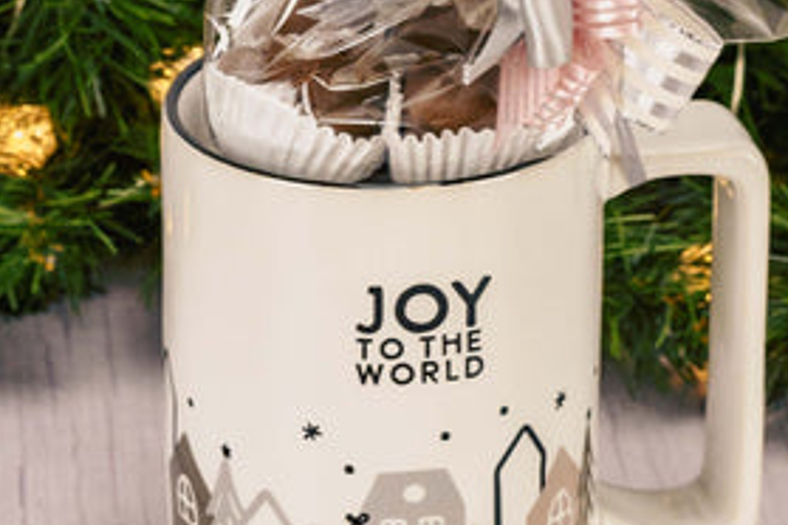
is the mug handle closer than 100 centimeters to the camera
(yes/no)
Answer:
Yes.
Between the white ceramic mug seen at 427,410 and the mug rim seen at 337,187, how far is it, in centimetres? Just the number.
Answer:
5.2
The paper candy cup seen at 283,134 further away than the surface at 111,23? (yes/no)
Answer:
No.
